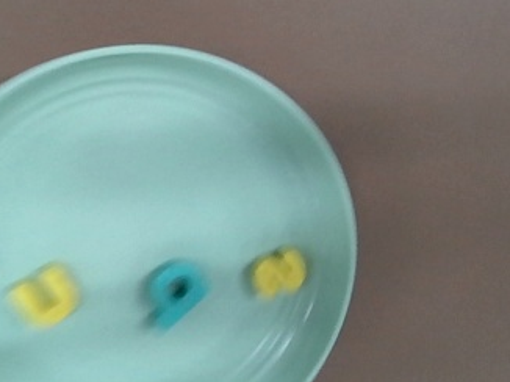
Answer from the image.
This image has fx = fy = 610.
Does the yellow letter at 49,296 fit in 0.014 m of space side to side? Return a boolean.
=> False
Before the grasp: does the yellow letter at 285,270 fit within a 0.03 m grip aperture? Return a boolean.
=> True
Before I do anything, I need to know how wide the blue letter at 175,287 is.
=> Roughly 0.03 m.
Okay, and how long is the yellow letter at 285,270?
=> Roughly 0.03 m.
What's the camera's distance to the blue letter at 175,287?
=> Roughly 0.29 m.
